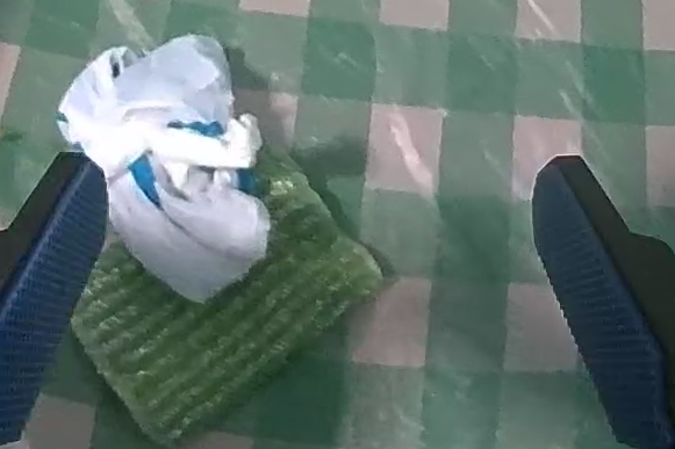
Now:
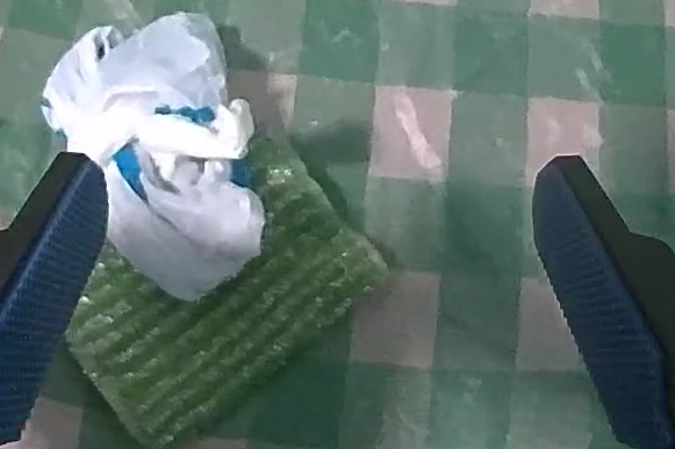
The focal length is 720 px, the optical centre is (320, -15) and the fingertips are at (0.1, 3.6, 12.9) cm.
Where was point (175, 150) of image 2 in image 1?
[187, 160]
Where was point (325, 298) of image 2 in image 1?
[325, 301]
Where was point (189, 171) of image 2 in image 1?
[200, 179]
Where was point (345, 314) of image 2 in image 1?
[342, 317]
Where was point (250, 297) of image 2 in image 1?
[253, 299]
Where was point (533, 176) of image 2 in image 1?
[526, 184]
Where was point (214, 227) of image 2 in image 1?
[224, 232]
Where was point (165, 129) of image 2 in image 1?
[178, 141]
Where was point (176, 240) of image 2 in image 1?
[188, 244]
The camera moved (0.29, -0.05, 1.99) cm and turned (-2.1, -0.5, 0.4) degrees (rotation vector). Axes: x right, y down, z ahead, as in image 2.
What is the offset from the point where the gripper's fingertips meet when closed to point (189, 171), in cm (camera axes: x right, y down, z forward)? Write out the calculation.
Match in image 1: (200, 179)
Lens distortion: small
Without the rotation = (200, 179) rotated by (2.1, 0.5, -0.4) degrees = (209, 152)
Shift in x = 209 − 189 = 20 px
Pixels from centre = 209 − 320 = -111 px
Depth = (focal length × move right − pixels from centre × move ahead) / shift = (720 × 0.29 − (-111) × 1.99) / 20 = (208.8 − (-220.89)) / 20 = 429.69 / 20 = 21.5 cm
Right of the camera ≈ -4.0 cm
Down from the camera ≈ 5.8 cm
Offset = (right, down, depth) − fingertips = (-4.0, 5.8, 21.5) − (0.1, 3.6, 12.9) = (-4.1, 2.2, 8.6) cm
Between the fingers? no
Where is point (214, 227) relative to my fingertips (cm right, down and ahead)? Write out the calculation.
Match in image 1: (224, 232)
Lens distortion: small
Without the rotation = (224, 232) rotated by (2.1, 0.5, -0.4) degrees = (233, 203)
Shift in y = 203 − 227 = -24 px
Pixels from centre = 203 − (-15) = 218 px
Depth = (focal length × move down − pixels from centre × move ahead) / shift = (720 × (-0.05) − 218 × 1.99) / (-24) = (-36 − 433.82) / (-24) = -469.82 / (-24) = 19.6 cm
Right of the camera ≈ -3.0 cm
Down from the camera ≈ 7.0 cm
Offset = (right, down, depth) − fingertips = (-3.0, 7.0, 19.6) − (0.1, 3.6, 12.9) = (-3.1, 3.4, 6.7) cm
Between the fingers? no
